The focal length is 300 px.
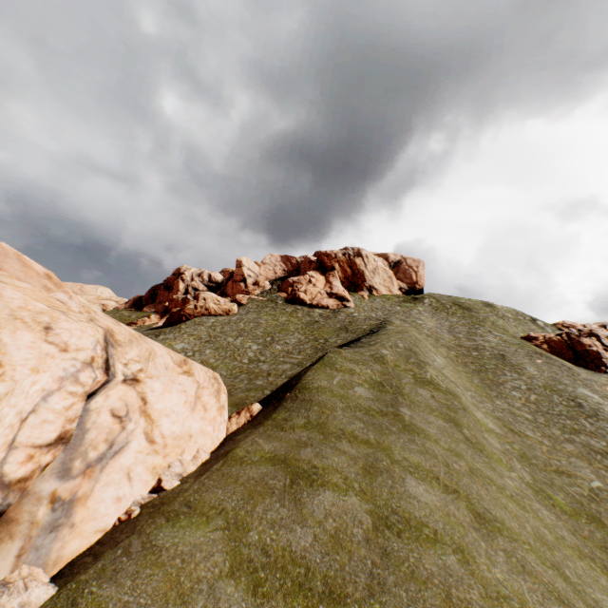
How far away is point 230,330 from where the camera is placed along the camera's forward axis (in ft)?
139

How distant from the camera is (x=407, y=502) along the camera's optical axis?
10.5m

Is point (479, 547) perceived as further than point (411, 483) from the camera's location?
No

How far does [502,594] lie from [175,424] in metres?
12.3

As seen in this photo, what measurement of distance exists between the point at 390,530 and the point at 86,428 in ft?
33.4

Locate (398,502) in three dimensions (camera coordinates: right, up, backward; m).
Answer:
(3.26, -6.83, -10.48)

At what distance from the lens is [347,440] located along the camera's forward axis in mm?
13617

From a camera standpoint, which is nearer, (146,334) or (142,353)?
(142,353)

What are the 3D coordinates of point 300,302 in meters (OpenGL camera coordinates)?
(-0.61, 0.26, -55.53)

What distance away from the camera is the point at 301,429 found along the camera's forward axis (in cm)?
1463

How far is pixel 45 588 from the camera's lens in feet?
23.1

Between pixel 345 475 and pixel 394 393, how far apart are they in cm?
905

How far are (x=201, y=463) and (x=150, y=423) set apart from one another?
119 inches

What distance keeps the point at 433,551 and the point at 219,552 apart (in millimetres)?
6095

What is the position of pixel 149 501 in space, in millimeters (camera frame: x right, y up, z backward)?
(-5407, -6905, -10648)

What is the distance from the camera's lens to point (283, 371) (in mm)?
30516

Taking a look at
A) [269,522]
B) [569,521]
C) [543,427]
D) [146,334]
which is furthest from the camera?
[146,334]

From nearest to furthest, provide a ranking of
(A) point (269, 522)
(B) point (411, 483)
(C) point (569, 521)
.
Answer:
(A) point (269, 522)
(B) point (411, 483)
(C) point (569, 521)

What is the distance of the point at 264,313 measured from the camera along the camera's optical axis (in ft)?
165

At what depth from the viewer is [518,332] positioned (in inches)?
2130

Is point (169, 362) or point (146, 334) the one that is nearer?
point (169, 362)

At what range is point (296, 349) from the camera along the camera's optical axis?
123 ft

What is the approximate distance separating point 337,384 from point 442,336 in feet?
96.9
